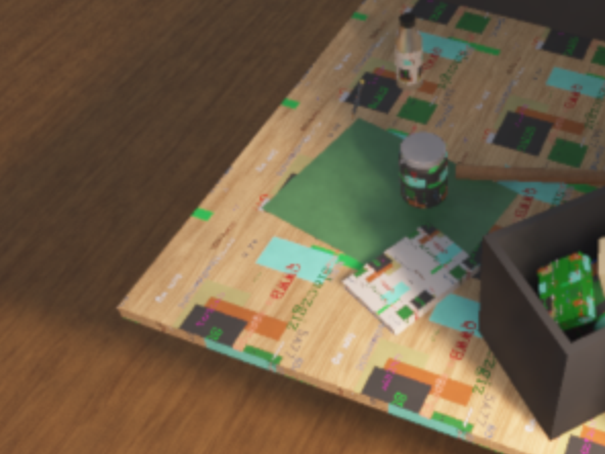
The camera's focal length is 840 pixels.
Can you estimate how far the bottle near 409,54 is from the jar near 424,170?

Around 30 cm.

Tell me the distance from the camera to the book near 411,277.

Around 127 cm.

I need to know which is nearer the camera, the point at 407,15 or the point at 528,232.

The point at 528,232.

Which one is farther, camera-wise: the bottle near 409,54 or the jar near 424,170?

The bottle.

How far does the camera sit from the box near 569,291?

Around 105 cm.

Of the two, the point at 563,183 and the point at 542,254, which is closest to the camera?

The point at 542,254.

